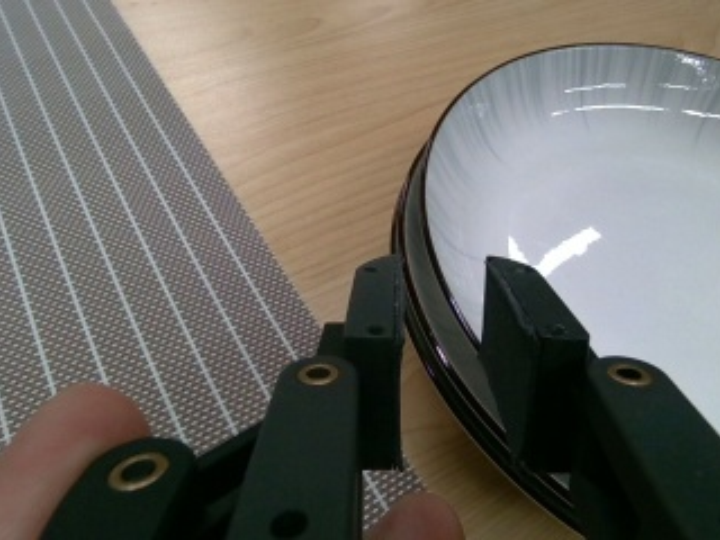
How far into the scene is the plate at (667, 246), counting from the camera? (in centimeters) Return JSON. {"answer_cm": 18.6}
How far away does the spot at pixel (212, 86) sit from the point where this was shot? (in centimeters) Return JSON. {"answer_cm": 24.0}
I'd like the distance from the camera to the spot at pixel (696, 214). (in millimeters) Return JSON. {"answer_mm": 191}
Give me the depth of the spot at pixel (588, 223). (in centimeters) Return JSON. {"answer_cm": 19.1}
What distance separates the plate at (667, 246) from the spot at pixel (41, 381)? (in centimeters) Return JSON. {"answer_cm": 22.3}
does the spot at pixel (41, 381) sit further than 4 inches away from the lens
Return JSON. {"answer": true}
